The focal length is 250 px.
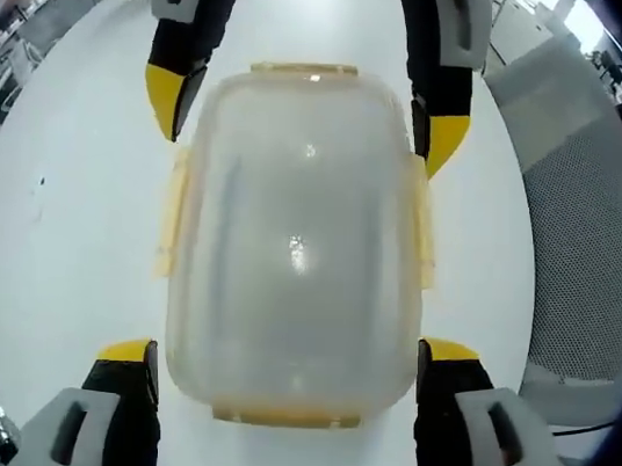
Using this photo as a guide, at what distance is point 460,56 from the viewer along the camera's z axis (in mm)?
65

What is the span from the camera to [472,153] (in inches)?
7.92

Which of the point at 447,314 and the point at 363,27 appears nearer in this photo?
the point at 447,314

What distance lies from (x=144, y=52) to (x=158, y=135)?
0.20 m

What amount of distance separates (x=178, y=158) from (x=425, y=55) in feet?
0.65

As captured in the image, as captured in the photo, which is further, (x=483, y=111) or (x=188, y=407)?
(x=483, y=111)

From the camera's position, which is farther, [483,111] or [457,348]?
[483,111]

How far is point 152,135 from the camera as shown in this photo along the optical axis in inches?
7.52

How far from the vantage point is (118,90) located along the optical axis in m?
0.21

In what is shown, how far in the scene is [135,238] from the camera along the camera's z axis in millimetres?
169

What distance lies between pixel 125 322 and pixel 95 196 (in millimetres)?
131

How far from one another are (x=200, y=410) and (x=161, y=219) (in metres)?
0.16

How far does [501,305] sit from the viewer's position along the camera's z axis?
0.554 feet

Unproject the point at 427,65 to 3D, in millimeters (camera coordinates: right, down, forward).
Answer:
(49, -67, 75)

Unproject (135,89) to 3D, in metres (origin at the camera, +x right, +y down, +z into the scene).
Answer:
(-0.214, -0.177, 0.206)

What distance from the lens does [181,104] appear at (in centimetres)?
9.6

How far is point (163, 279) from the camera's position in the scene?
163 millimetres

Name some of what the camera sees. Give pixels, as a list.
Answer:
- clear plastic food container (295, 249)
- white table (63, 238)
